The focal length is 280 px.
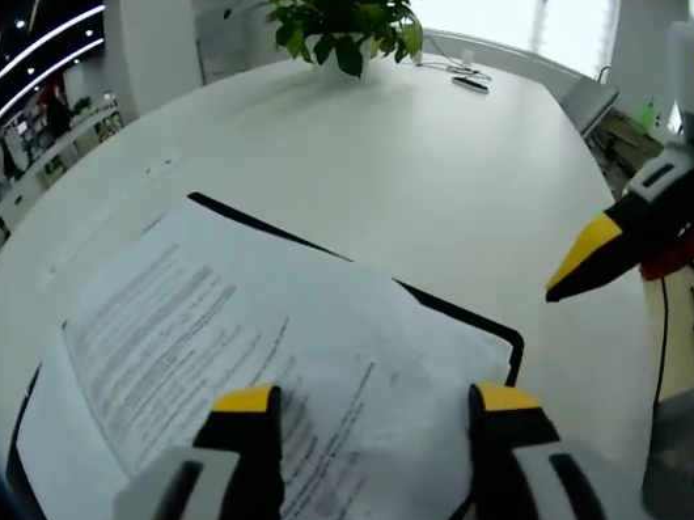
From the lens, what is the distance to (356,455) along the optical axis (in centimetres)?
9.8

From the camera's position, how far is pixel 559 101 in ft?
4.313

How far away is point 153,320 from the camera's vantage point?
14.8cm

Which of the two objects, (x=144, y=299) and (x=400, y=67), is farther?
(x=400, y=67)

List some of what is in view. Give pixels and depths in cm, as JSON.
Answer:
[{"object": "slightly creased printed page", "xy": [176, 328], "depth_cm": 14.4}]

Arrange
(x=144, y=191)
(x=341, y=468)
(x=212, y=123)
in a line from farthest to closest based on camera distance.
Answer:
1. (x=212, y=123)
2. (x=144, y=191)
3. (x=341, y=468)

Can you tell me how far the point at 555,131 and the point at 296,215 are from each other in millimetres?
567

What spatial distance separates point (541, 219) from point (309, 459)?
0.268m

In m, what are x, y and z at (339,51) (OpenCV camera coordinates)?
(-0.027, -0.431, 0.454)

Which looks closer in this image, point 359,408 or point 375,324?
point 359,408

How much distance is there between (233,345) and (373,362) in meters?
0.076

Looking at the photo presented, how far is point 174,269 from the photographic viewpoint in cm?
17.7

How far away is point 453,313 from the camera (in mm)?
156

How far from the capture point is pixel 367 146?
307 millimetres

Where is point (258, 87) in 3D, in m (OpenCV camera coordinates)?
(-0.244, -0.452, 0.599)

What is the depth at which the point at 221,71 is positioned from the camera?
2398mm

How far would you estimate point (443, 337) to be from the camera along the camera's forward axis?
13.3 centimetres

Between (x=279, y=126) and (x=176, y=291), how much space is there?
29.8cm
